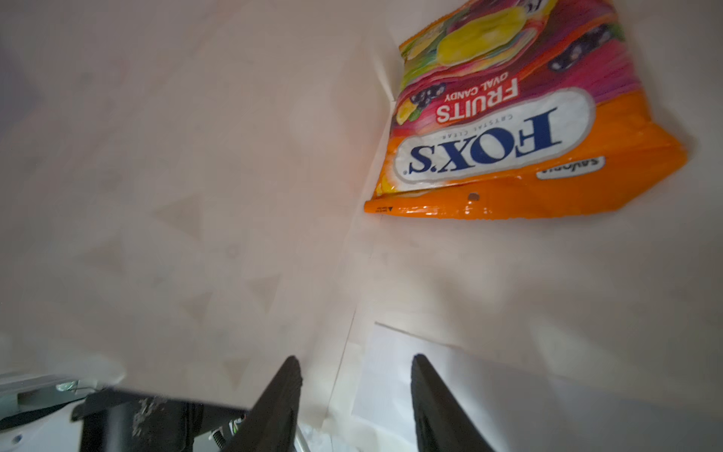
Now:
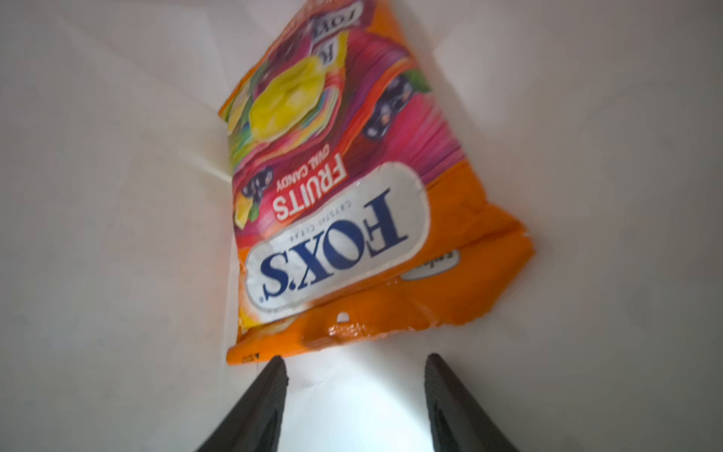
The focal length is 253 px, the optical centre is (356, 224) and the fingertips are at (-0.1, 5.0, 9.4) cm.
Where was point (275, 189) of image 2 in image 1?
[443, 99]
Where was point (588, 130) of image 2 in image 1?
out of view
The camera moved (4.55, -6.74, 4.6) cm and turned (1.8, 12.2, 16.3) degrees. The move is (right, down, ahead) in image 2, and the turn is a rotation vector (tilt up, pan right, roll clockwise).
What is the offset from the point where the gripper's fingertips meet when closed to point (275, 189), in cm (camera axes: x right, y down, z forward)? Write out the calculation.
In image 1: (443, 99)
Lens distortion: small, but non-square pixels can throw off triangulation
Depth: about 12.3 cm
Right of the camera = (x - centre x) * depth / focal length = (275 - 356) * 12.3 / 253 = -3.9 cm
Down from the camera = (y - centre y) * depth / focal length = (189 - 224) * 12.3 / 253 = -1.7 cm
From the fingertips = (right, down, depth) - fingertips = (-3.9, -1.7, 12.3) - (-0.1, 5.0, 9.4) = (-3.8, -6.7, 2.9) cm
If I closed now, would that point be between the fingertips? no
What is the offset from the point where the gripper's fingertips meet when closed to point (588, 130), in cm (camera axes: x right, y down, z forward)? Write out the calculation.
In image 1: out of view, so can't triangulate
Depth: about 9.4 cm
Right of the camera: about 8.7 cm
Down from the camera: about -3.3 cm
From the fingertips = (right, down, depth) - fingertips = (8.7, -3.3, 9.4) - (-0.1, 5.0, 9.4) = (8.8, -8.3, 0.0) cm
If I closed now, would that point be between the fingertips? no
